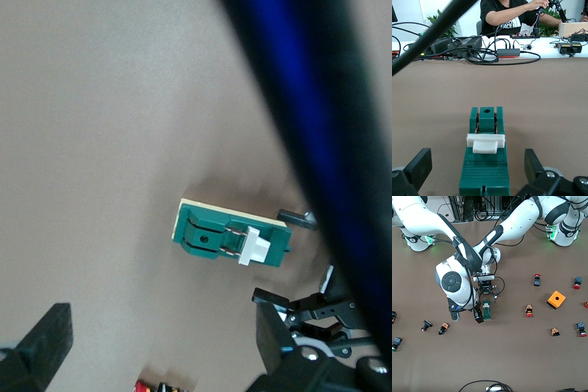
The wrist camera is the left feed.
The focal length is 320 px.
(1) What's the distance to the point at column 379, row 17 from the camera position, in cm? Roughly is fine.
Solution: 30 centimeters.
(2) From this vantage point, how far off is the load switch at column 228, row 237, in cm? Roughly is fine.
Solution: 33 centimeters.
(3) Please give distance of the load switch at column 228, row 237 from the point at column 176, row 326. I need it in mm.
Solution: 153 millimeters.
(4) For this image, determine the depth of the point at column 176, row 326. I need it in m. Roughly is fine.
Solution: 0.40 meters.
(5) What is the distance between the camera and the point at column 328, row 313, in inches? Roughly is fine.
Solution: 12 inches.
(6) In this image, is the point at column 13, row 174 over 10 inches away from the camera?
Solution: Yep.
